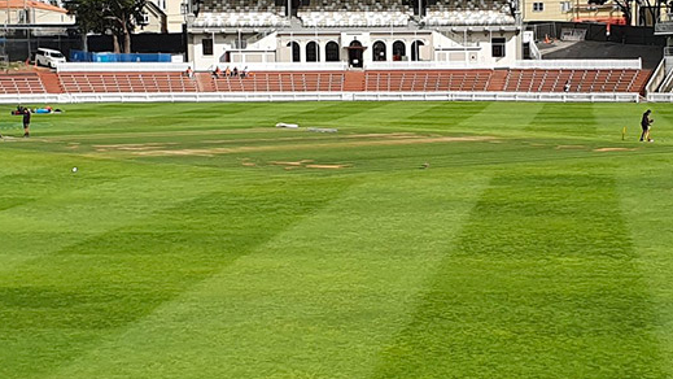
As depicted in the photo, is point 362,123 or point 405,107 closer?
point 362,123

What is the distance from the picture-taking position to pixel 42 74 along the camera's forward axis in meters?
81.4

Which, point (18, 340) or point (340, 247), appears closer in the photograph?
point (18, 340)

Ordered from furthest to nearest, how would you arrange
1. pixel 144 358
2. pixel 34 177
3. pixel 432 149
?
pixel 432 149 → pixel 34 177 → pixel 144 358

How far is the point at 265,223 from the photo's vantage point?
21.5m

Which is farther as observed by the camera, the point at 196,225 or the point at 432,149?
the point at 432,149

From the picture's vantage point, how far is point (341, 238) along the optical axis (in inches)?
784

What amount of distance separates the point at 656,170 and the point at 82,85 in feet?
189

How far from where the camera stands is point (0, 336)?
14036mm

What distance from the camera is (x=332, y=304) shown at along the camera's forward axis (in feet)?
49.6

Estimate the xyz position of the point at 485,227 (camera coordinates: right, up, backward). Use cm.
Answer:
(268, -69, -2051)

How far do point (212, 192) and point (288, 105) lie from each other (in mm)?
40556

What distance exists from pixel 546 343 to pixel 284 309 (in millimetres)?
3642

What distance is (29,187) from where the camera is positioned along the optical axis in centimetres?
2743

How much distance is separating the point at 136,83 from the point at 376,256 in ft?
215

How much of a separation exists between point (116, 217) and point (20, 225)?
173cm

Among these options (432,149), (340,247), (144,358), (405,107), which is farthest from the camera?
(405,107)

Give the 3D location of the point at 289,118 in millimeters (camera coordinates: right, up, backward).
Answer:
(-2125, 3289, -53555)

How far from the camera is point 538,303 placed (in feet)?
48.5

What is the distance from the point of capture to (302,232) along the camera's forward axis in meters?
20.5

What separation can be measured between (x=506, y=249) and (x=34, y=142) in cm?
2585

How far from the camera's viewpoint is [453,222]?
21161 millimetres

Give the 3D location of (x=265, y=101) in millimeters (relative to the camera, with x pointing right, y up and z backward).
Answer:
(-4385, 5475, -72089)
